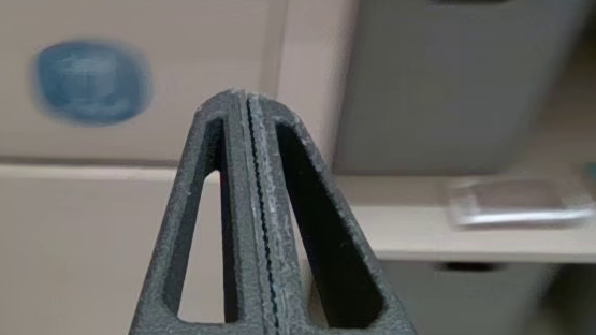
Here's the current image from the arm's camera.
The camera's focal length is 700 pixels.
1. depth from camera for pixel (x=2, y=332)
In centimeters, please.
83.3
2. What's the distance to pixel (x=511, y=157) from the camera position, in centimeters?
87.4
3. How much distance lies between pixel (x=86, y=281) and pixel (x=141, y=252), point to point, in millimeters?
84
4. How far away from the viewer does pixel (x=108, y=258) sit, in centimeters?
74.7
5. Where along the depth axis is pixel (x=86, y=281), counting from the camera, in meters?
0.774
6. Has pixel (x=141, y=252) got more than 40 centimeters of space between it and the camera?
yes
